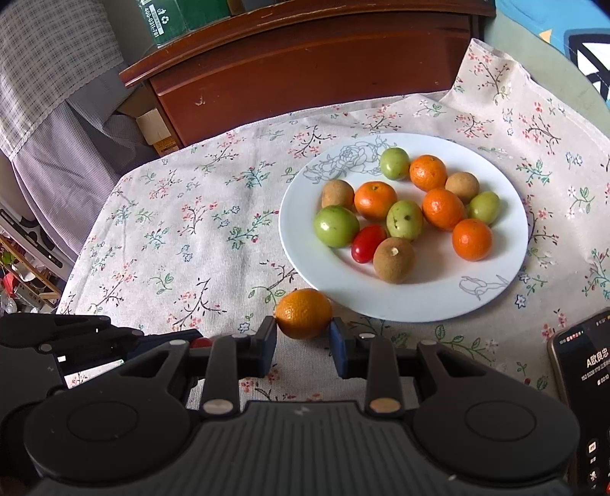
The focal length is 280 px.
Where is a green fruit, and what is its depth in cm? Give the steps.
Location: (335, 224)
Endpoints: (317, 213), (353, 238)
Apparent size = √((353 − 317)² + (238 − 213)²) = 44 px
Physical size ≈ 3.1 cm
Depth = focal length × physical size ÷ apparent size = 280 × 3.1 ÷ 44 = 19.7 cm
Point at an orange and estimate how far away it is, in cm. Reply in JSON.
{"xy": [473, 240], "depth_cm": 16.0}
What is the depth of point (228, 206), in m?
0.274
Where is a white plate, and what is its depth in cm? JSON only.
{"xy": [445, 286], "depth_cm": 16.3}
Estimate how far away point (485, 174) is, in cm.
20.8
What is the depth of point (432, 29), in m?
0.229
